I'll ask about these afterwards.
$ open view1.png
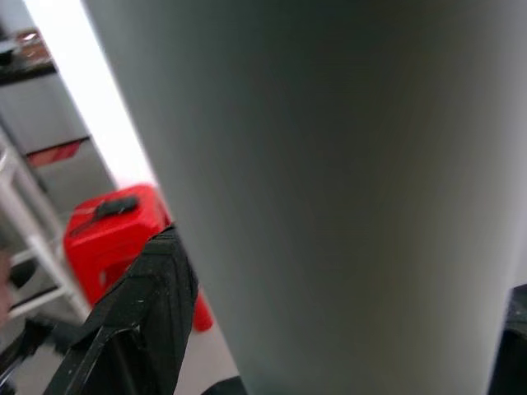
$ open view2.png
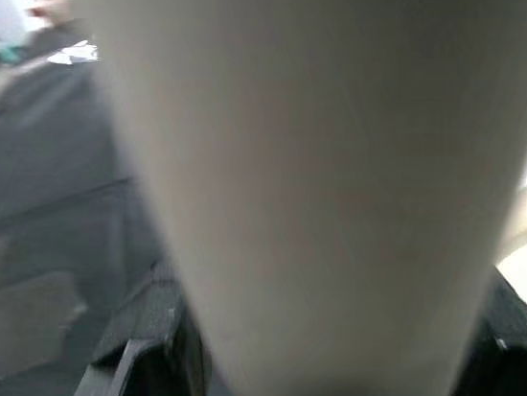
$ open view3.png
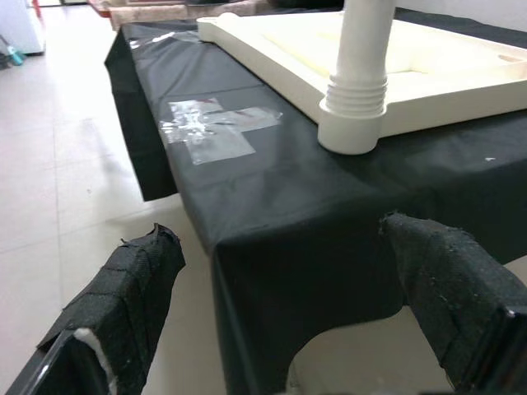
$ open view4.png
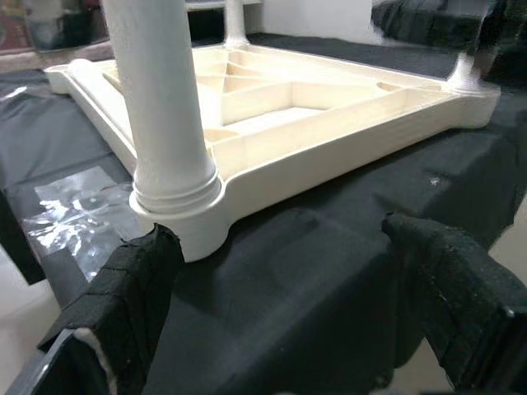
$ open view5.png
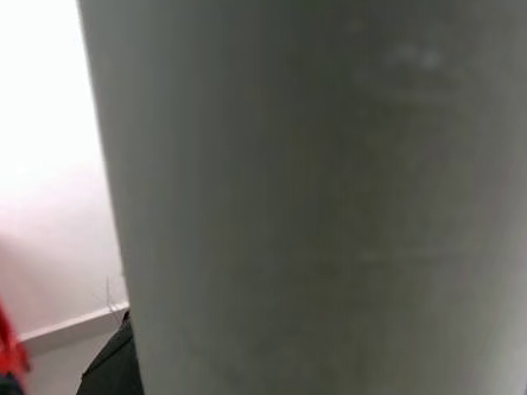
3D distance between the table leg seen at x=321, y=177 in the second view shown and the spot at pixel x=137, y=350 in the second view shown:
39 mm
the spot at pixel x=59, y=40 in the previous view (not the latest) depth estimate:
1005 mm
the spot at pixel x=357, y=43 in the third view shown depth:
259 mm
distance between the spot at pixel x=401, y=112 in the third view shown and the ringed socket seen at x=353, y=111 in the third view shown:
55 mm
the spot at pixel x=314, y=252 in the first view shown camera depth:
48 mm
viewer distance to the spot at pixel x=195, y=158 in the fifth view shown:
42 mm
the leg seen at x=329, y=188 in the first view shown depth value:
43 mm
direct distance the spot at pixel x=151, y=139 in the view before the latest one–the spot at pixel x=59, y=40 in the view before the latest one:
1109 mm
